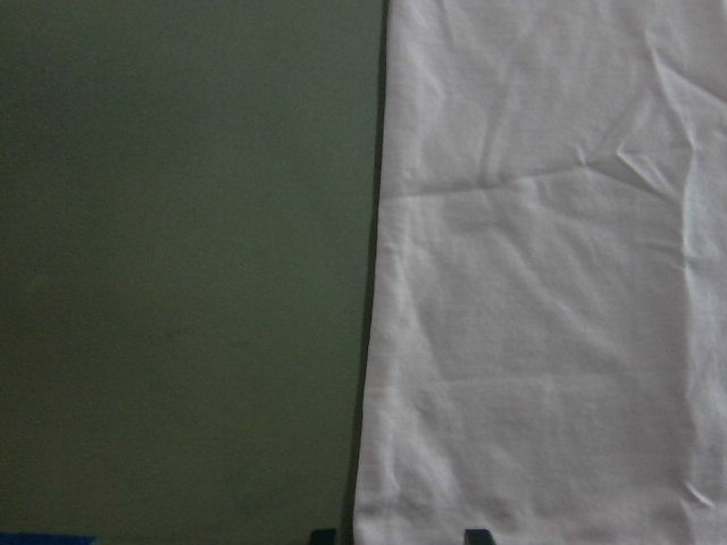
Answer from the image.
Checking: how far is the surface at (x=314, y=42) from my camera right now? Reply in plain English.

172mm.

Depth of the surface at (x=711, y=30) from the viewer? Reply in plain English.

Roughly 186mm.

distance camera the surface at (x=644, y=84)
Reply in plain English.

The surface at (x=644, y=84) sits about 182mm away.

